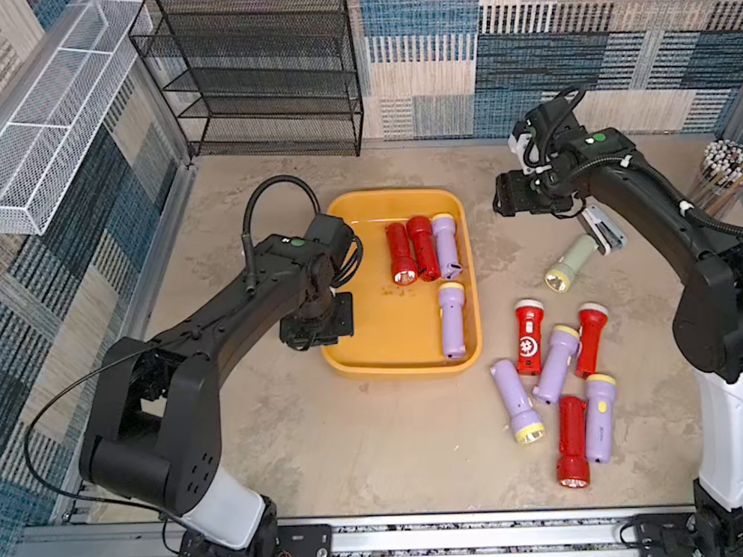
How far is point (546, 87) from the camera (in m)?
1.162
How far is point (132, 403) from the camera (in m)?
0.494
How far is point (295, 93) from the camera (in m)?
1.159
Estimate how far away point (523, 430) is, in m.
0.825
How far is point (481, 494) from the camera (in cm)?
79.8
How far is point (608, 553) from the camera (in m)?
0.758
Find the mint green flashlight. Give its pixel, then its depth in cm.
(558, 278), 98.0 cm
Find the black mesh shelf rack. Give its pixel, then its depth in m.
(246, 68), 1.113 m
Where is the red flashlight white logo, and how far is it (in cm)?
(529, 314), 93.6 cm
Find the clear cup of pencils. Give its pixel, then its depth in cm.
(728, 165), 92.8 cm
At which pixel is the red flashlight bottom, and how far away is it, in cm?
(573, 465), 79.1 cm
